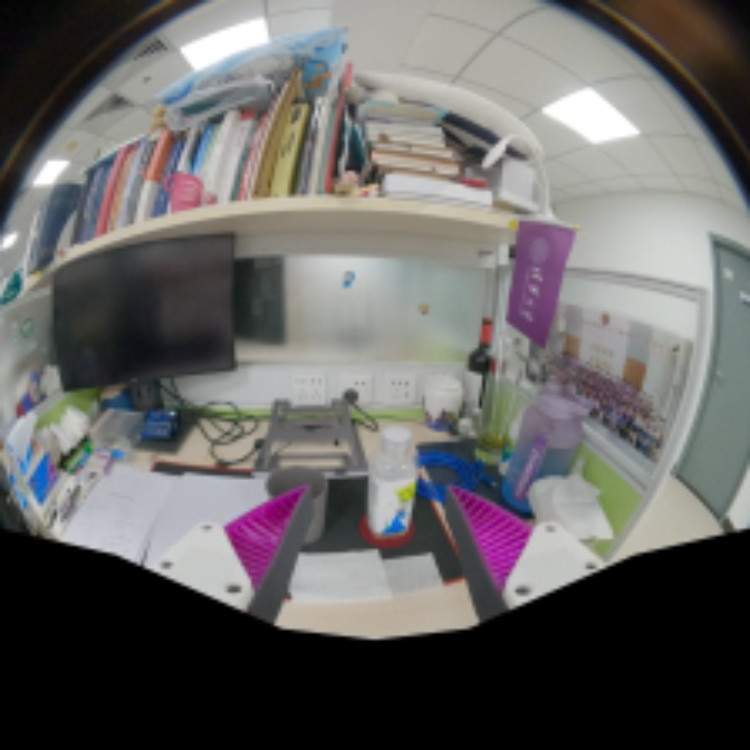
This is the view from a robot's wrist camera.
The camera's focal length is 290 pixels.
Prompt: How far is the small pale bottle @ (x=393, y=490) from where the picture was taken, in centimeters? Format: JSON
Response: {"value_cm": 35.8}

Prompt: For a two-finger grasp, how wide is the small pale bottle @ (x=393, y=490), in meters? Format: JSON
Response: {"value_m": 0.061}

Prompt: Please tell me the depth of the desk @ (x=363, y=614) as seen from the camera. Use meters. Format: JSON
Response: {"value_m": 0.266}

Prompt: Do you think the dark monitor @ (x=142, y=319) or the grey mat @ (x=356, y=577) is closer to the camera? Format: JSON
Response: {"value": "grey mat"}

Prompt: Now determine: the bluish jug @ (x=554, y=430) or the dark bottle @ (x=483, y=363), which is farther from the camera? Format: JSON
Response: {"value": "dark bottle"}

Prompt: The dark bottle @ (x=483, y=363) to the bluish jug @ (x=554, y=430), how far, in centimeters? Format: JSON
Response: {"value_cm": 32.9}

